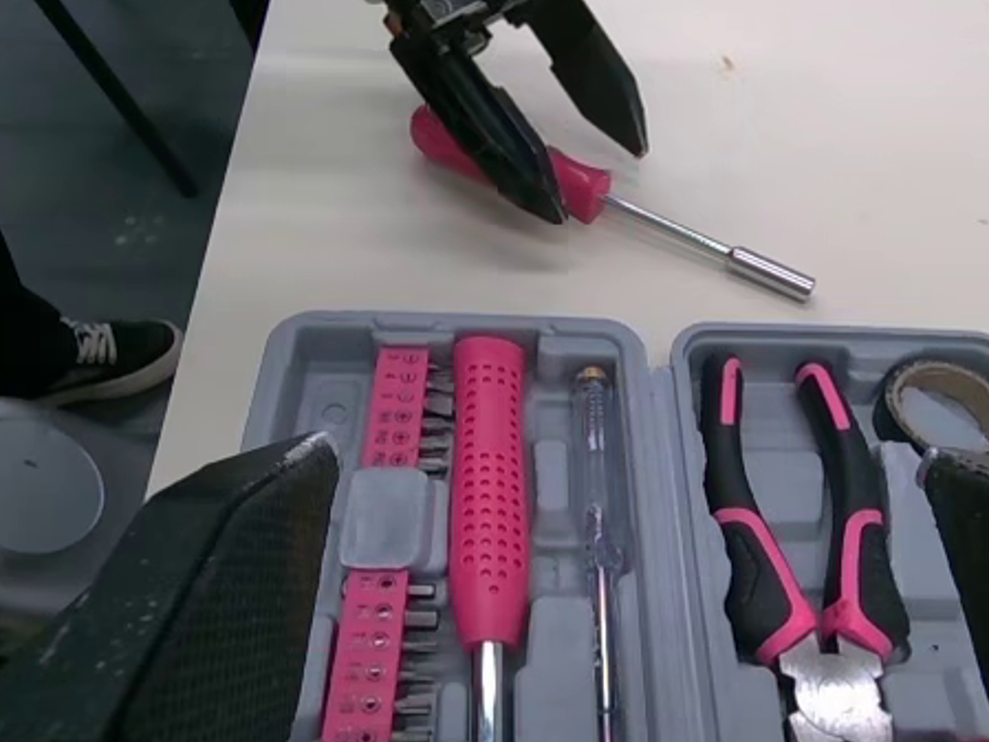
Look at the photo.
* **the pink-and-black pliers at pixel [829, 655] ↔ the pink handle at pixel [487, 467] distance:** 10.6 centimetres
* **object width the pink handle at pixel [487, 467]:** 2.1 centimetres
